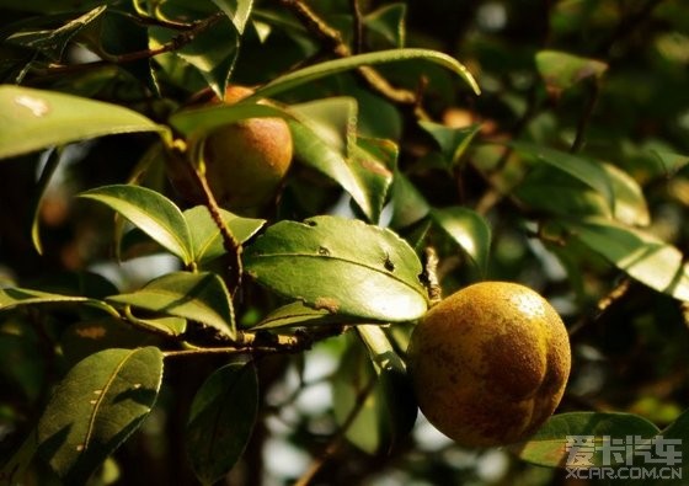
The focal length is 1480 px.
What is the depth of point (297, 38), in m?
0.438
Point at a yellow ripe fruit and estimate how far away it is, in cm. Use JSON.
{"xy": [490, 363], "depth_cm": 32.8}
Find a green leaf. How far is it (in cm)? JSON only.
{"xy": [363, 62], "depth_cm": 30.0}
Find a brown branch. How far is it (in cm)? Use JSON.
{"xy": [134, 54], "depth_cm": 35.0}
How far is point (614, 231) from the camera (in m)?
0.430
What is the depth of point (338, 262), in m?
0.333
